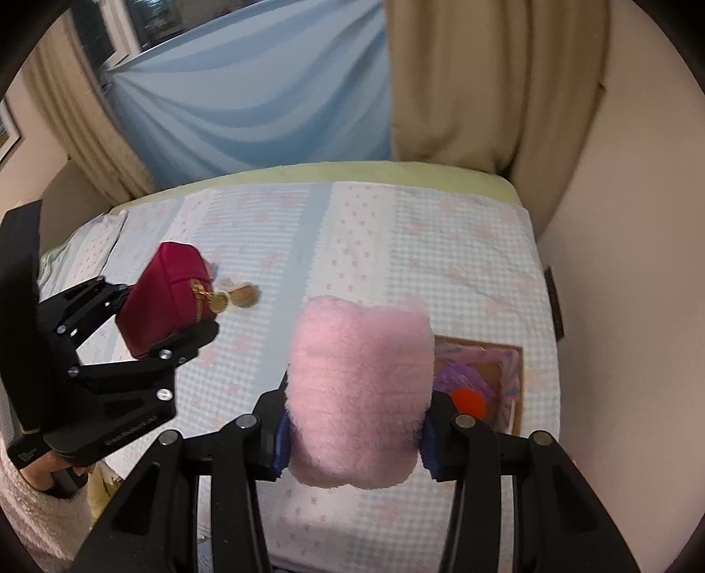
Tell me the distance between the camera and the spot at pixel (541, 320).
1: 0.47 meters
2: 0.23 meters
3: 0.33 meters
1
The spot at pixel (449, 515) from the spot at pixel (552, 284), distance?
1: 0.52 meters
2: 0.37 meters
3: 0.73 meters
3
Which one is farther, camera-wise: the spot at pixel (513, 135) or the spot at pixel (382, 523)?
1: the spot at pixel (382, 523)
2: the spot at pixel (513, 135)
2
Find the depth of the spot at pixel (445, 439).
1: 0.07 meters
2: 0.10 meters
1
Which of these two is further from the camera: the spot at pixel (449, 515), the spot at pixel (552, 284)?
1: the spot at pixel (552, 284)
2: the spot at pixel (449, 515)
1
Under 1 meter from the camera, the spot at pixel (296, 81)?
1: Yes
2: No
1
